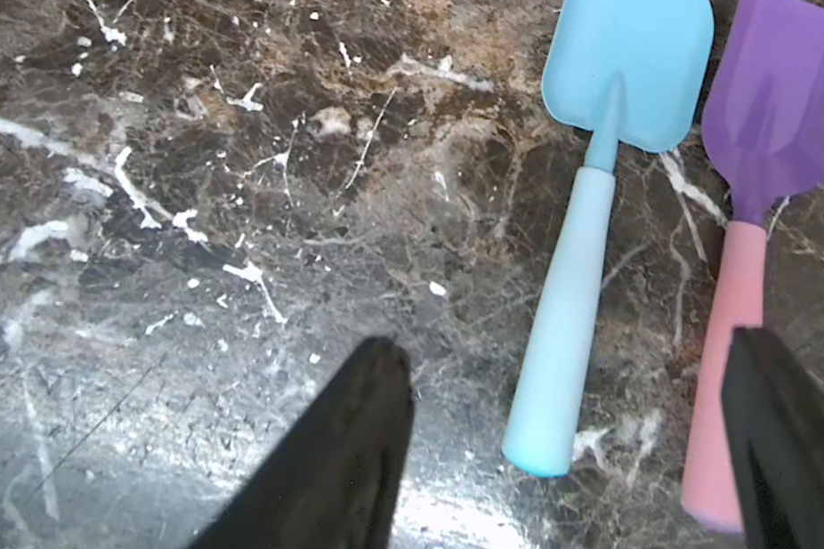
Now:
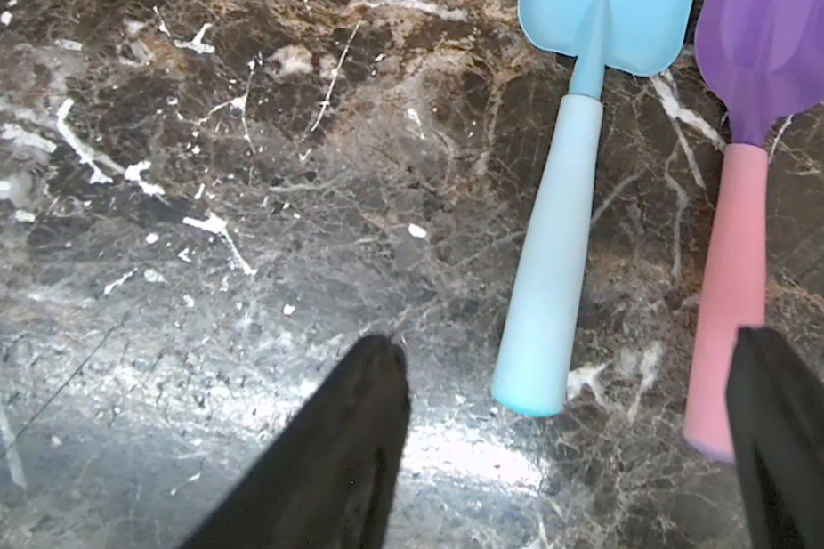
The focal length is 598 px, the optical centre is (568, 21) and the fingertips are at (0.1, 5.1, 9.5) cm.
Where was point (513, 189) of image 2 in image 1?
[528, 254]
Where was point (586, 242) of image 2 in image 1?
[595, 307]
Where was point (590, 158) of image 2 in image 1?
[602, 227]
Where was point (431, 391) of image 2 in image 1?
[442, 445]
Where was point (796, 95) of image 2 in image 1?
[795, 177]
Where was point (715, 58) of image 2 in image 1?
[721, 138]
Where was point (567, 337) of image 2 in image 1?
[574, 399]
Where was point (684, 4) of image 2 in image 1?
[694, 86]
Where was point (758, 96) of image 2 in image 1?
[759, 176]
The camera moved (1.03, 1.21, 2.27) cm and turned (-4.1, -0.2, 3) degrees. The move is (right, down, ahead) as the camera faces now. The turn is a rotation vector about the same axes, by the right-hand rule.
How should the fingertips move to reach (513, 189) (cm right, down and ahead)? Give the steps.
Same point in image 1: (528, 254)
Lens distortion: small
With the camera's turn undone = (528, 254) rotated by (4.1, 0.2, -3) degrees = (542, 208)
Parallax in x = 542 - 513 = 29 px
Pixels from centre = 542 - 568 = -26 px
Depth = (focal length * move right - pixels from centre * move ahead) / parallax = (598 * 1.03 - (-26) * 2.27) / 29 = (615.94 - (-59.02)) / 29 = 674.96 / 29 = 23.3 cm
Right of the camera ~ -2.2 cm
Down from the camera ~ 6.1 cm
Offset = (right, down, depth) - fingertips = (-2.2, 6.1, 23.3) - (0.1, 5.1, 9.5) = (-2.3, 1.0, 13.8) cm
Is that point where the fingertips would close? no
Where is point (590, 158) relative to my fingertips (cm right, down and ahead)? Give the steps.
Same point in image 1: (602, 227)
Lens distortion: small
With the camera's turn undone = (602, 227) rotated by (4.1, 0.2, -3) degrees = (613, 178)
Parallax in x = 613 - 590 = 23 px
Pixels from centre = 613 - 568 = 45 px
Depth = (focal length * move right - pixels from centre * move ahead) / parallax = (598 * 1.03 - 45 * 2.27) / 23 = (615.94 - 102.15) / 23 = 513.79 / 23 = 22.3 cm
Right of the camera ~ 0.8 cm
Down from the camera ~ 4.8 cm
Offset = (right, down, depth) - fingertips = (0.8, 4.8, 22.3) - (0.1, 5.1, 9.5) = (0.7, -0.3, 12.8) cm
Is that point where the fingertips would close? no
